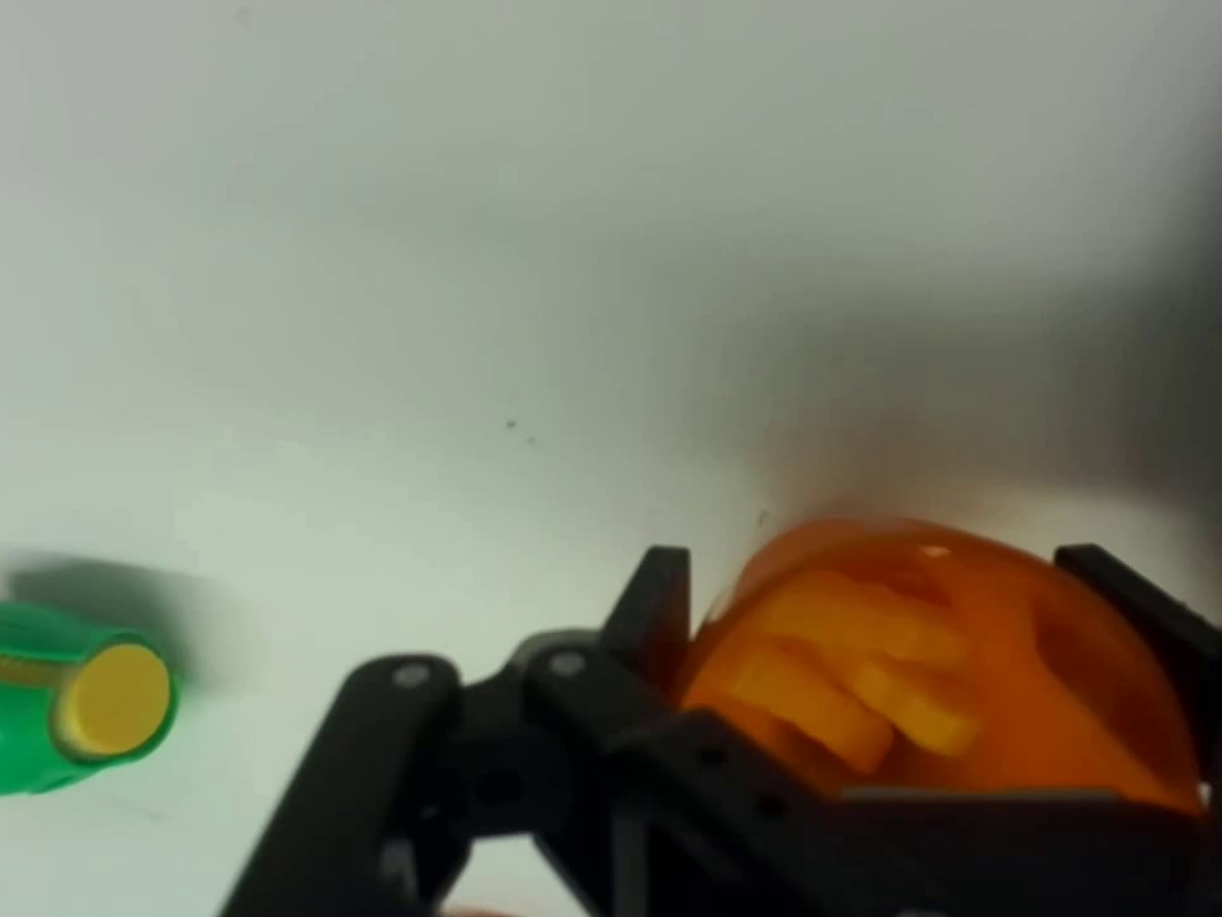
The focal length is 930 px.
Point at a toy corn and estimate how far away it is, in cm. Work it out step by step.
Position in the image: (19, 694)
Opposite edges: (16, 793), (34, 604)
Span in pixels = sqrt((34 - 16)^2 + (793 - 604)^2) = 190 px
Physical span ≈ 4.3 cm
Depth = focal length * physical span / span in pixels = 930 * 4.3 / 190 = 21.0 cm
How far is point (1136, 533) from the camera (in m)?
0.189
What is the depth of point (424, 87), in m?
0.197
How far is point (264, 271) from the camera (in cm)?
21.4
